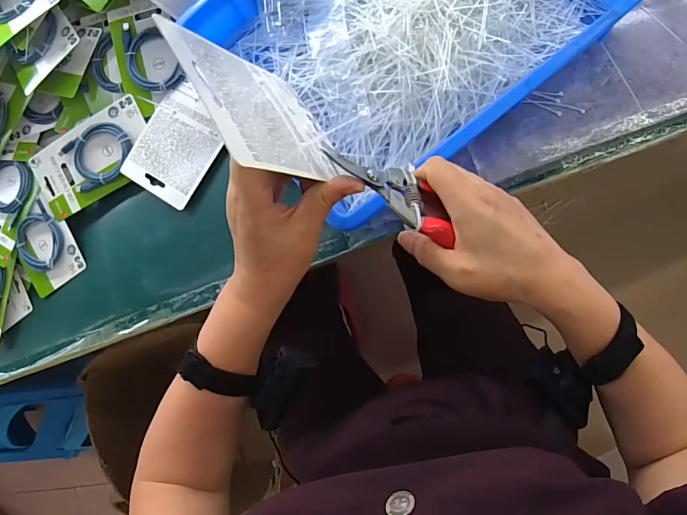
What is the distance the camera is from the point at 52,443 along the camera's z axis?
110.4 centimetres

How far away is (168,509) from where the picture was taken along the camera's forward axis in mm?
305

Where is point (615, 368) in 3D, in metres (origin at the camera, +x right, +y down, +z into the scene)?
(0.197, 0.073, 0.277)

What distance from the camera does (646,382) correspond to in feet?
0.87

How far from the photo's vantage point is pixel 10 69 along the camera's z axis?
460 millimetres

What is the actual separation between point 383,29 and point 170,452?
1.412 feet

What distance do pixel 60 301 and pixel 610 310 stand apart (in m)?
0.64

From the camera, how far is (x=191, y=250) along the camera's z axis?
497 millimetres

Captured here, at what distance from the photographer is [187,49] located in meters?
0.21

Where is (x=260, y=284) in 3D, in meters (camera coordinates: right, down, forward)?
(-0.056, 0.018, 0.309)

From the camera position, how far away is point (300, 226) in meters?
0.30

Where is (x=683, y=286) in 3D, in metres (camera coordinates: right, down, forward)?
(0.941, 0.056, 0.996)

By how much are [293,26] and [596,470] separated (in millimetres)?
565

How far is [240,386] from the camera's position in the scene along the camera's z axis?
34.8 cm

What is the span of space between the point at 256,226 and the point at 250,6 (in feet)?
1.02

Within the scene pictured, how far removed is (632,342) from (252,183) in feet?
0.91

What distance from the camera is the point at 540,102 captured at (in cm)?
42.7

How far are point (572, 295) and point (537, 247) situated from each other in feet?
0.13
